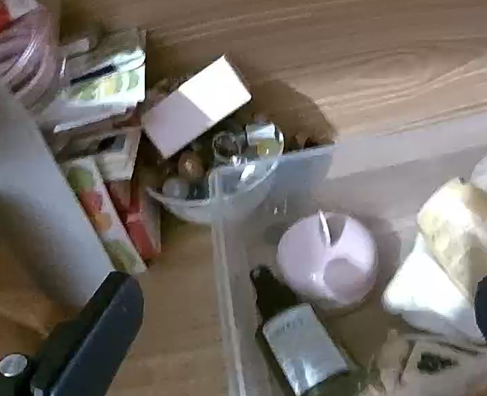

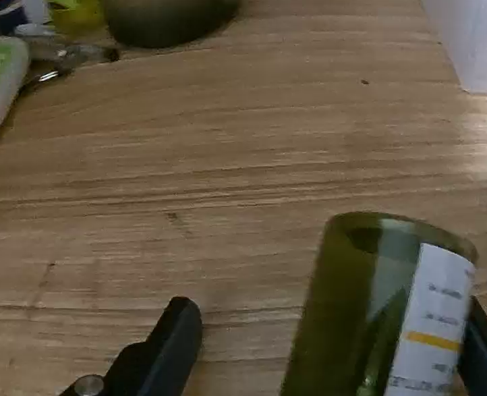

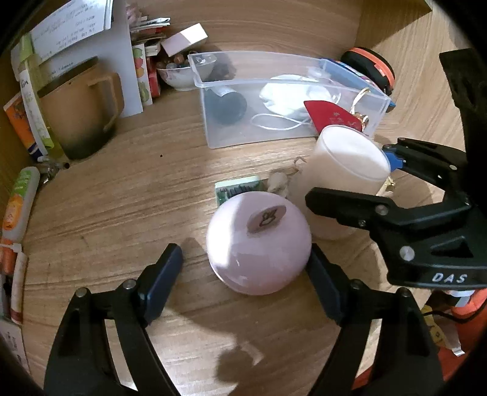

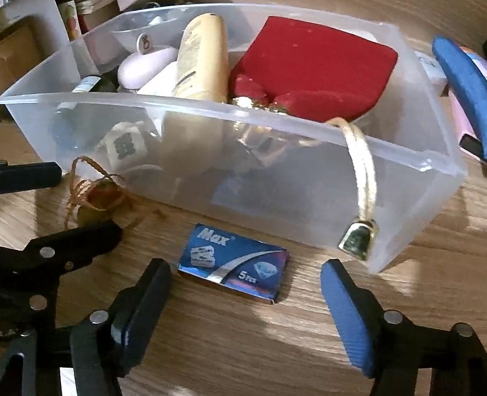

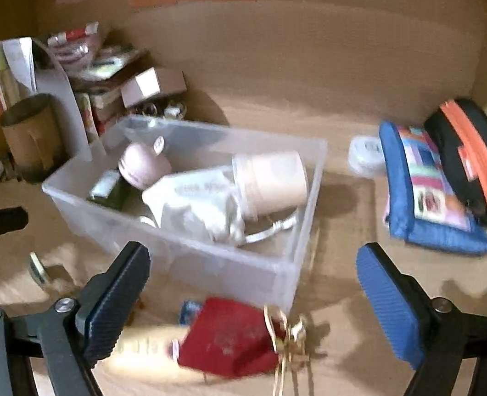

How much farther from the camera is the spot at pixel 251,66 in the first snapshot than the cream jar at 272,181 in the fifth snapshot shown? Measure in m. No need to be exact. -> 0.07 m.
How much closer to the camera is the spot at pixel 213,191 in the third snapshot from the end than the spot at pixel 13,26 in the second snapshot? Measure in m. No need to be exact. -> 0.12 m.
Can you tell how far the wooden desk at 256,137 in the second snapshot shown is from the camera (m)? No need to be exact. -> 0.18 m.
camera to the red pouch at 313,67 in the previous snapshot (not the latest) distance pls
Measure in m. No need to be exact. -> 0.11 m.
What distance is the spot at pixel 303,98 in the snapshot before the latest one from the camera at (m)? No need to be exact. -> 0.10 m.
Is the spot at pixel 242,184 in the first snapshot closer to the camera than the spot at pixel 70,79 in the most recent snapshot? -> Yes.
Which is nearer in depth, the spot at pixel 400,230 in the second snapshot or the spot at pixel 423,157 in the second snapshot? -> The spot at pixel 400,230 in the second snapshot.
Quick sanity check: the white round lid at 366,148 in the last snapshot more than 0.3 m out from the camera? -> Yes.
